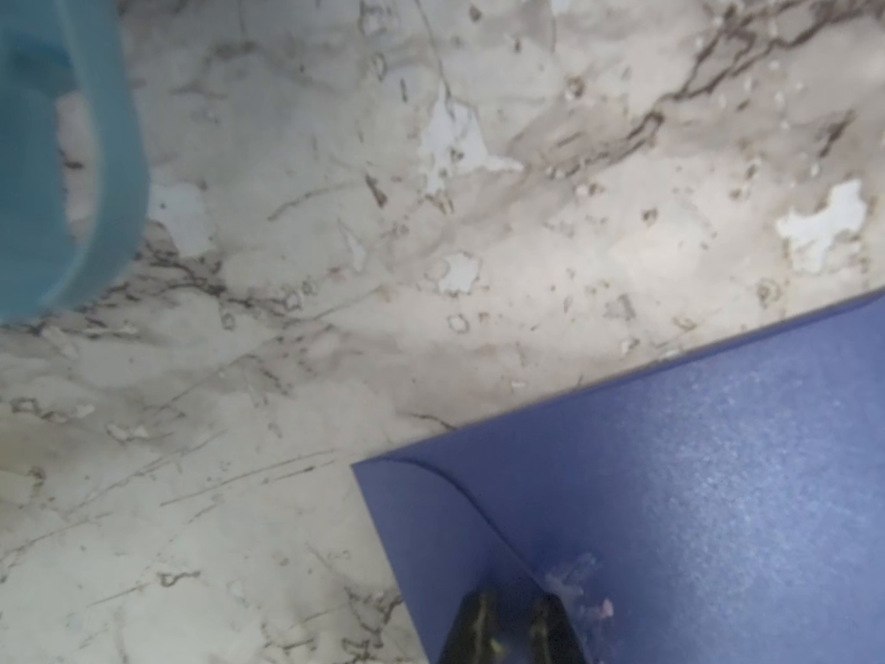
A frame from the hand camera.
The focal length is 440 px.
horizontal and vertical end effector correction for the navy envelope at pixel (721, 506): 4.5 centimeters to the right, 2.2 centimeters up
forward distance from the gripper tips along the tool axis to the navy envelope: 0.6 centimeters
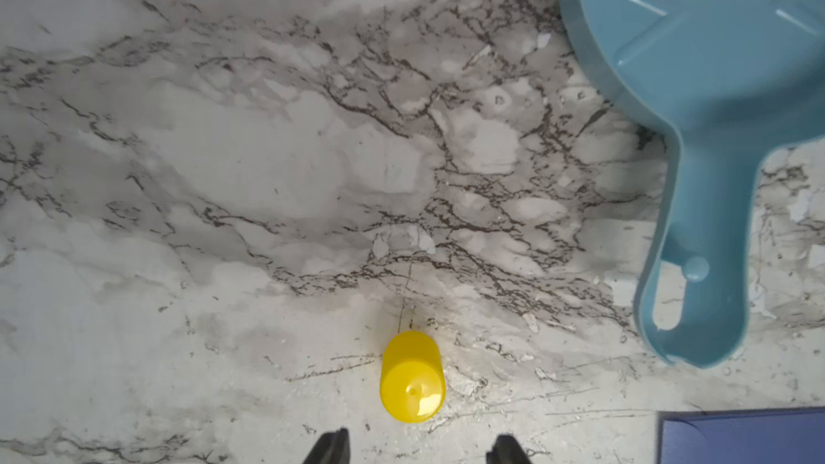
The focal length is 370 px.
forward distance from the gripper tips along the tool axis to the yellow cap: 3.9 centimeters
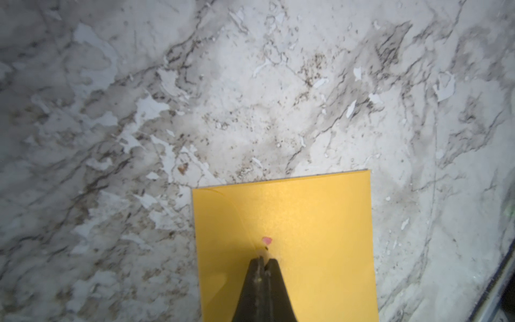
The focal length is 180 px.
forward distance from the gripper tips along the tool axis to the envelope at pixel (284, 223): 1.4 centimeters
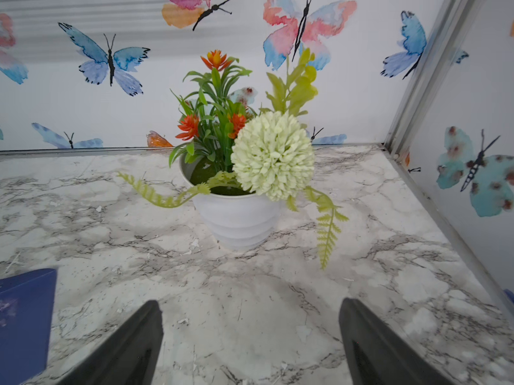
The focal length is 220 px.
forward distance from the gripper tips along the tool axis to the potted plant at pixel (237, 219): 11.9 centimeters
